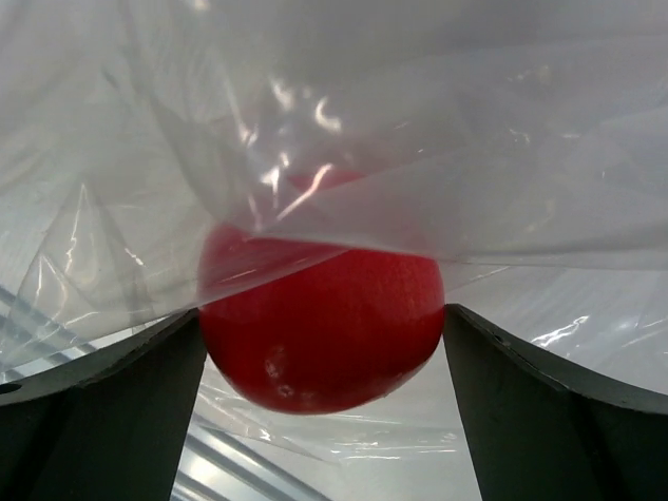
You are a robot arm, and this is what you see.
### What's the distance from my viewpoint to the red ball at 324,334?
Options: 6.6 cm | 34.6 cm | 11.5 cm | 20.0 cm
11.5 cm

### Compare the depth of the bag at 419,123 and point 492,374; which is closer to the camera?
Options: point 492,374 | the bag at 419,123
point 492,374

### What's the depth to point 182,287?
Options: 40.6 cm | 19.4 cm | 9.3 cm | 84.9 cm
19.4 cm

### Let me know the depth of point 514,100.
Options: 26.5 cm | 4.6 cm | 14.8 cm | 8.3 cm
14.8 cm

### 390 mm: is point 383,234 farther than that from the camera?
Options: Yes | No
No

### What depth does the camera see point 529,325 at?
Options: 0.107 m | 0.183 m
0.183 m

